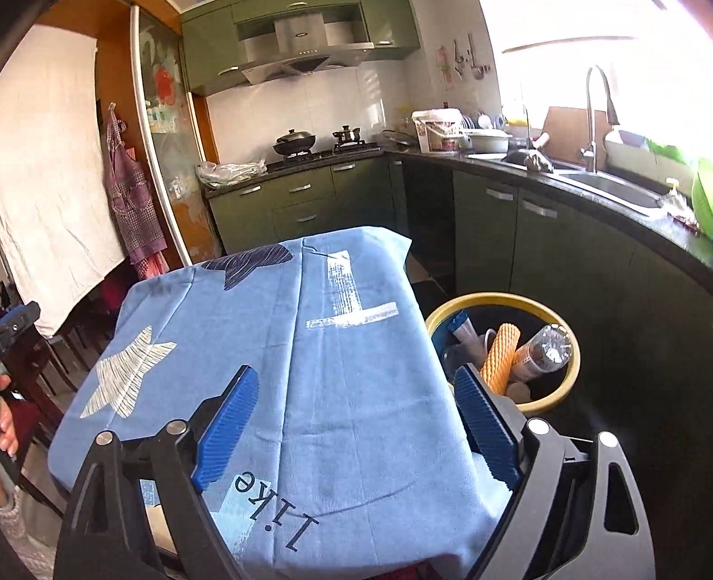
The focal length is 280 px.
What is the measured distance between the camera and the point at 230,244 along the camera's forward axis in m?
1.875

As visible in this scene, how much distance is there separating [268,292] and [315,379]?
0.222 metres

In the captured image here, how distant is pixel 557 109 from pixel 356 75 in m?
1.698

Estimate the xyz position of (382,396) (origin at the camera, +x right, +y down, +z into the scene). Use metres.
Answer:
(0.025, 0.099, 0.248)

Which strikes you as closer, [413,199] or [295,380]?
[295,380]

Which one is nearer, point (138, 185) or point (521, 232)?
point (521, 232)

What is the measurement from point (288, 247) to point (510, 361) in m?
0.452

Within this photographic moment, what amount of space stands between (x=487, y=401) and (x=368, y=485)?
0.490 feet

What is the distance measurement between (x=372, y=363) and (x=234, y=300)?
0.287 metres

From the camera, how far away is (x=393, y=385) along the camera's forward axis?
10.08 inches

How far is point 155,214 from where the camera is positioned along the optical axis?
113.1 cm

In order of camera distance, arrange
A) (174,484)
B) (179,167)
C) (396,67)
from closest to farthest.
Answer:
(174,484) < (179,167) < (396,67)

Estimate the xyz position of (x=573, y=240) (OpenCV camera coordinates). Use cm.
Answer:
(51.9, -12.2, 51.3)

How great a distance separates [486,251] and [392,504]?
95.8cm

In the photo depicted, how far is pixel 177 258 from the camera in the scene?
1285 mm

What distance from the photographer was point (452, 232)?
3.893ft

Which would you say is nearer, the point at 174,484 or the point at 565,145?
the point at 174,484

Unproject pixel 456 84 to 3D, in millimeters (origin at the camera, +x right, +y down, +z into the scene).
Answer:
(689, -1421, 1457)

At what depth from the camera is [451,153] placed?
1.133 metres

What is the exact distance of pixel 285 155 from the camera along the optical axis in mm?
1870

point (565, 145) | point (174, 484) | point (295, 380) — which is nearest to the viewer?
point (174, 484)

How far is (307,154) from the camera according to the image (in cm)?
195.8

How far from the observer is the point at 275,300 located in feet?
1.391
